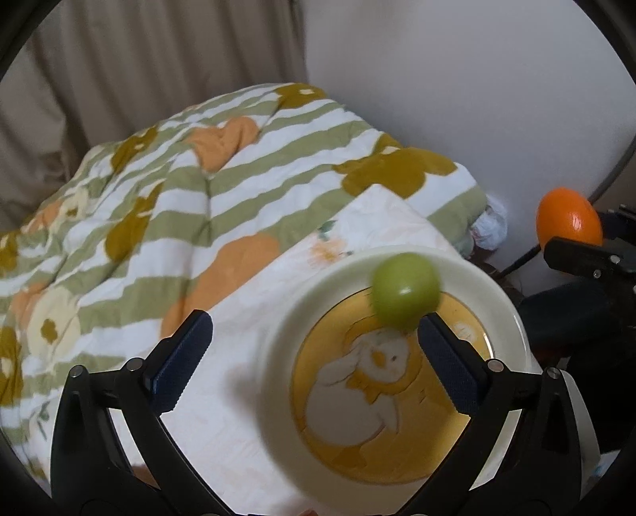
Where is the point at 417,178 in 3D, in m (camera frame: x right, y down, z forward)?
(0.173, -0.112, 0.385)

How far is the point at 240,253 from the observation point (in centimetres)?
38.8

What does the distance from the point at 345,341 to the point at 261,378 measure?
67 mm

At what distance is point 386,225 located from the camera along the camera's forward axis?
0.724ft

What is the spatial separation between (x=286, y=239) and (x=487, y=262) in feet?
2.244

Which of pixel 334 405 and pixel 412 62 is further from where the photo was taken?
pixel 412 62

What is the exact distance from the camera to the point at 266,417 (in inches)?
4.58

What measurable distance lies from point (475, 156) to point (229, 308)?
2.249 ft

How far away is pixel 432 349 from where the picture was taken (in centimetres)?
9.1

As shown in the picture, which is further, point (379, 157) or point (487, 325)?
point (379, 157)

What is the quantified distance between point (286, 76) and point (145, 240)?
1.088 metres

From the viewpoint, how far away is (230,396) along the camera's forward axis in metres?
0.149

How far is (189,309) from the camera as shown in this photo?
35.2 cm

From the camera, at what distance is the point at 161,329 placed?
0.305 metres

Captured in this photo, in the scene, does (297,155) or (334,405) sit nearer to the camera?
(334,405)

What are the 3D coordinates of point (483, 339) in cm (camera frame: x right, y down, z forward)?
(13.6, 8.0, 15.5)

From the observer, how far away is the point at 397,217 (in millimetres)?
222
